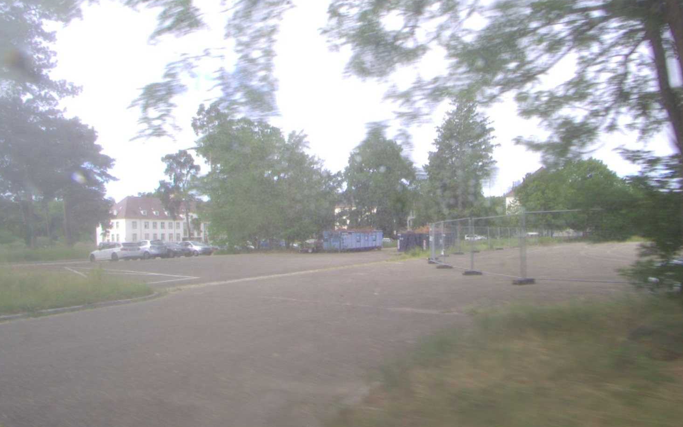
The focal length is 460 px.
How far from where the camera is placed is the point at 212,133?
390cm

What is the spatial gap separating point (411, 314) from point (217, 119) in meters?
5.99

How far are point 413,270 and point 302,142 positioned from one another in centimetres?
1677

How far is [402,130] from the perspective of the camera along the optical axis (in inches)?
173

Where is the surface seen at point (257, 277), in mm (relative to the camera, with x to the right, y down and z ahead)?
(-3344, 2466, 18271)

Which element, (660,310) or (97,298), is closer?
(660,310)

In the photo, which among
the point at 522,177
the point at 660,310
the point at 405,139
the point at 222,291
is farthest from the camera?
the point at 522,177

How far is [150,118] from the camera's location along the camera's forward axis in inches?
143

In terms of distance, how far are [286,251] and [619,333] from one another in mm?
33992

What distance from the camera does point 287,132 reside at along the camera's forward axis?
2.88 m

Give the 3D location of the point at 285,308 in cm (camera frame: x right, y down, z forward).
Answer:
(-116, 192, 956)

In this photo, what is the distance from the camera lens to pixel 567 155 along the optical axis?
25.9ft

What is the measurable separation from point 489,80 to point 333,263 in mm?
23055

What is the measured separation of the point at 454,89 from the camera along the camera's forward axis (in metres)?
1.91

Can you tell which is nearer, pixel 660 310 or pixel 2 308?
pixel 660 310

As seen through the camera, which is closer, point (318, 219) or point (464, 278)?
point (464, 278)

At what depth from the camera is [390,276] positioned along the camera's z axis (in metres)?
16.5

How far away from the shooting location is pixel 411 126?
4.49 metres

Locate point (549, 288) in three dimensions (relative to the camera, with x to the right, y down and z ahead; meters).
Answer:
(5.48, 1.89, 11.70)

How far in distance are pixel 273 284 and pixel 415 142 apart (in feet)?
35.6

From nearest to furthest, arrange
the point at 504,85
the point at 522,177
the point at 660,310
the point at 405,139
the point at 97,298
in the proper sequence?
1. the point at 504,85
2. the point at 405,139
3. the point at 660,310
4. the point at 97,298
5. the point at 522,177

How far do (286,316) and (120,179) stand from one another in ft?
174

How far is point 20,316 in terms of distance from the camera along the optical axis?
9.79 metres
